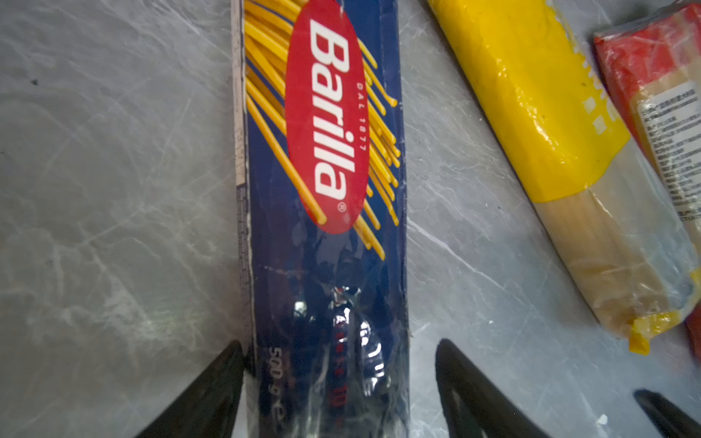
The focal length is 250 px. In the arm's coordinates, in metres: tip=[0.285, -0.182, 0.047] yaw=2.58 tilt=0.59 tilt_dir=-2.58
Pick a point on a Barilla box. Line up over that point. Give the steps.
Barilla box: at (320, 130)
Going straight down, the gripper lands at: (339, 356)
Error right in the image ≈ -0.010 m
Error up in the image ≈ 0.079 m
Image right, in the arm's axes = (cos(yaw), sin(yaw)) = (cos(2.58), sin(2.58)) = (-0.846, 0.533)
Image up, in the arm's axes = (-sin(yaw), cos(yaw)) = (-0.533, -0.846)
Move = error right × image right + error up × image up = -0.010 × (-0.846, 0.533) + 0.079 × (-0.533, -0.846) = (-0.034, -0.072) m
New position = tip + move = (0.285, -0.182) + (-0.034, -0.072) = (0.251, -0.254) m
Length of the move = √((-0.034)² + (-0.072)²) = 0.080 m
Lined up before the move (within 0.02 m)? 0.080 ≥ 0.02, so no
